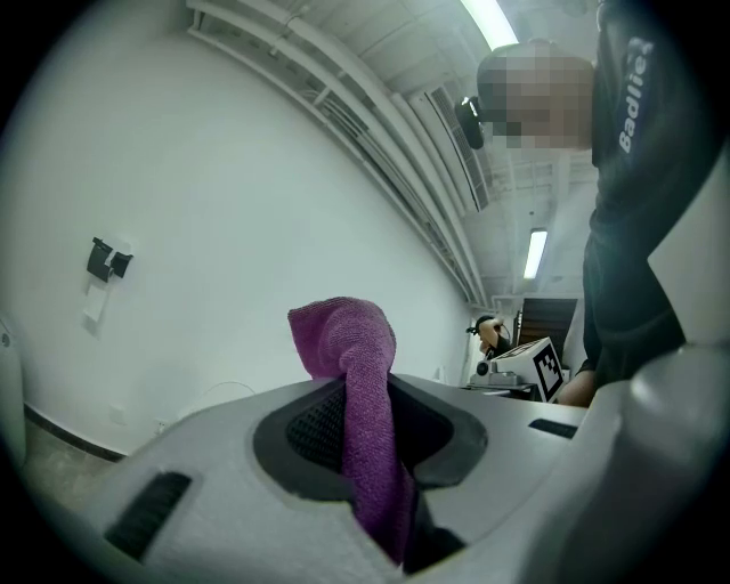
Q1. Is point column 219, row 199 located more distant from the camera compared to point column 477, row 155? Yes or no?
A1. no

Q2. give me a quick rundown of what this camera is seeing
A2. A fisheye view over a grey gripper with a purple cloth held between its dark jaws. A person in a dark top with lettering on it stands on the right, near a box with a black-and-white square marker. Behind is a plain white wall, with pipes and lit lamps overhead.

Q3. Say the depth of the cloth at pixel column 363, row 399. Answer in a sentence.
A3. The camera is 8.7 cm from the cloth at pixel column 363, row 399.

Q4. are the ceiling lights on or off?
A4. The ceiling lights are on.

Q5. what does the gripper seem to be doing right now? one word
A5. Holding

Q6. What's the 3D distance the cloth at pixel column 363, row 399 to point column 350, row 272? Tell me briefly.
A6. Just about 119.9 cm.

Q7. Camera-to-point column 372, row 282 range? Tell me briefly.
A7. Somewhere near 143.2 cm.

